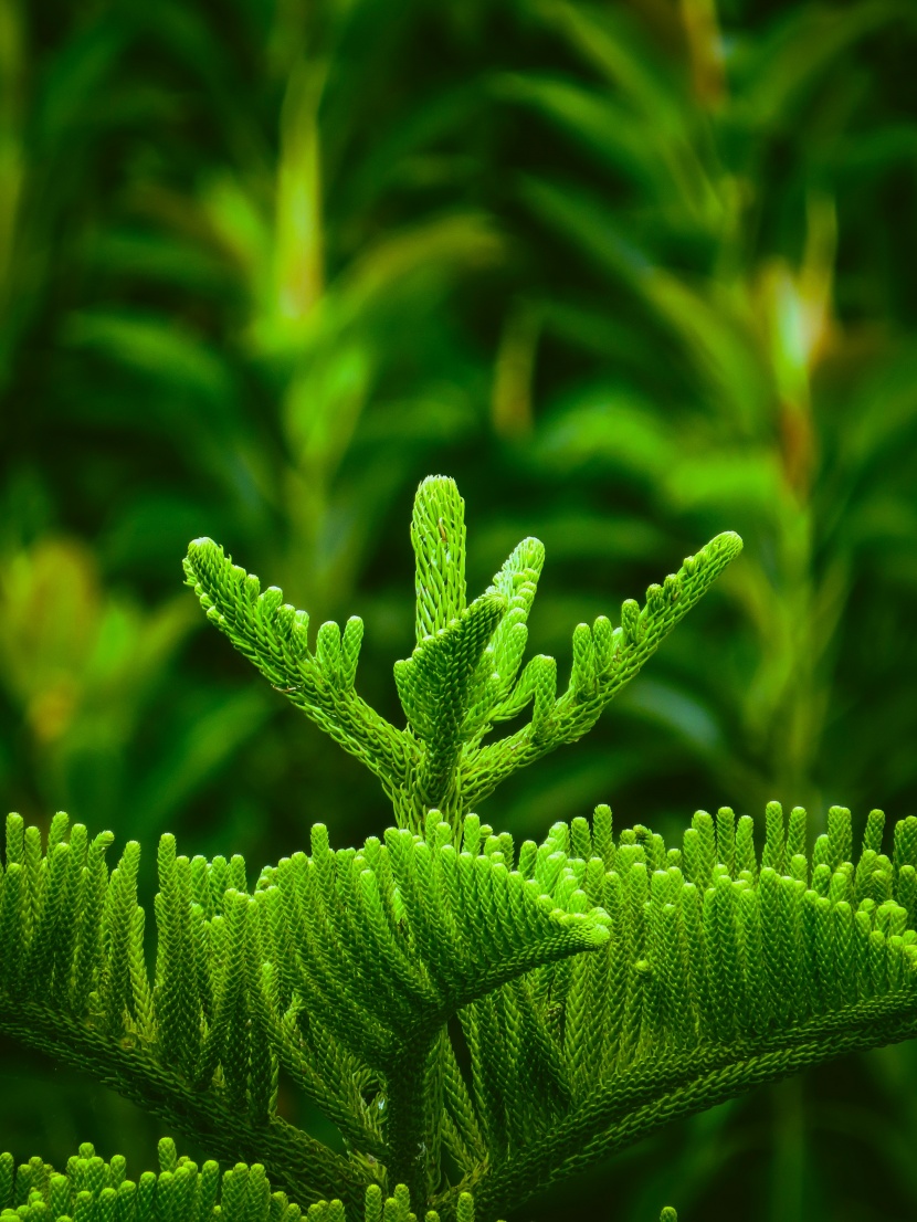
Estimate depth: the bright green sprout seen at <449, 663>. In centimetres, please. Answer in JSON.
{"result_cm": 43.5}
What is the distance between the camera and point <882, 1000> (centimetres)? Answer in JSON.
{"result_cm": 43.2}
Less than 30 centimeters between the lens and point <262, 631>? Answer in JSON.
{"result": false}
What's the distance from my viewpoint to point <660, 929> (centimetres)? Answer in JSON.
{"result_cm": 44.3}
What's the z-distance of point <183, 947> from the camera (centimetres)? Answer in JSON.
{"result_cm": 44.8}
